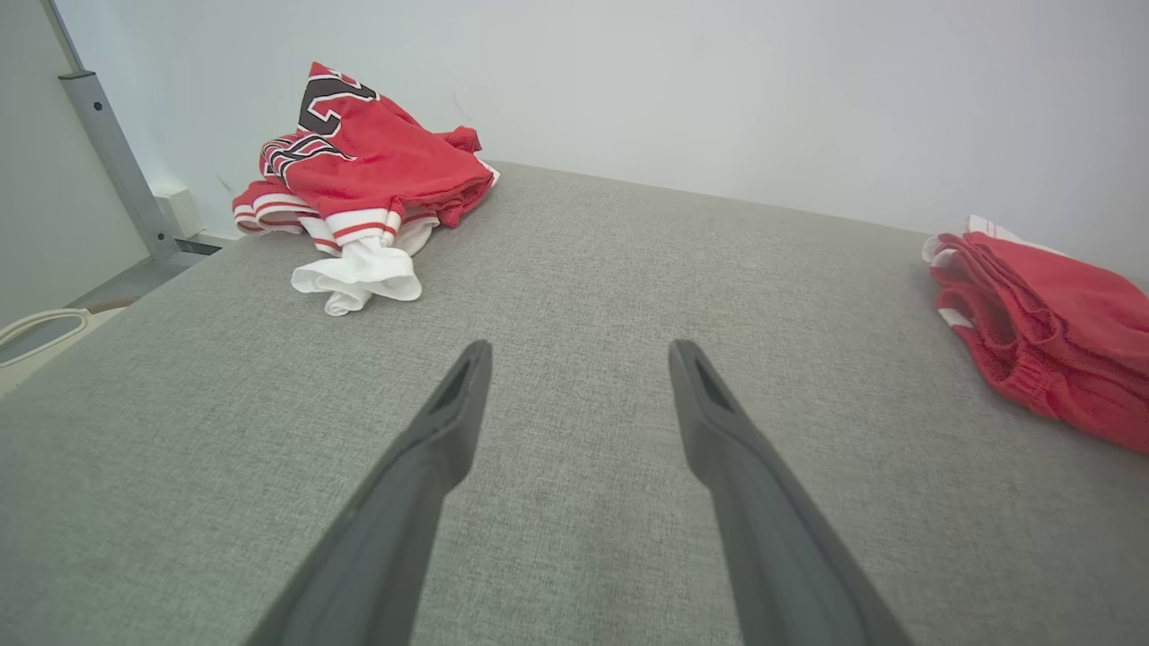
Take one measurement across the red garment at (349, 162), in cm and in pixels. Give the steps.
Physical span ≈ 15.1 cm
Opposite edges: (285, 135), (464, 212)
Span in pixels = √((464 - 285)² + (212 - 135)²) = 195 px
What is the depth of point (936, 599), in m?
0.16
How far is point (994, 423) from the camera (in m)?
0.21
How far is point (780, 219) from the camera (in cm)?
39.5
